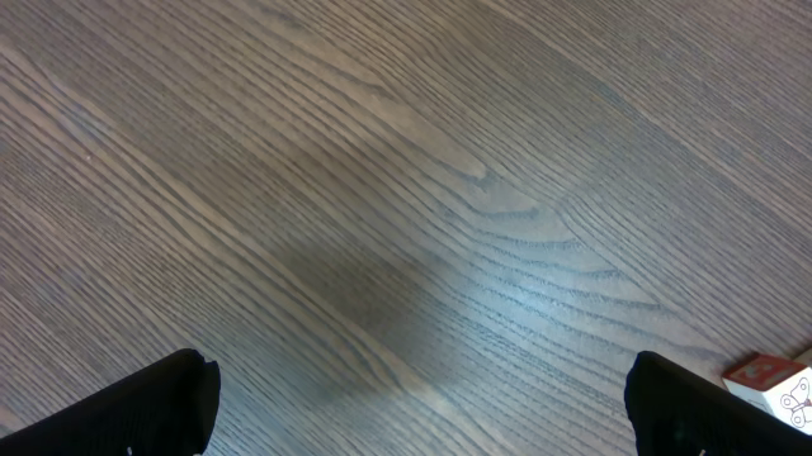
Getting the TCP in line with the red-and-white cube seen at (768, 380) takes 198 mm to the right and 101 mm down.
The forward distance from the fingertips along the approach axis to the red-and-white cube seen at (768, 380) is 94 mm.
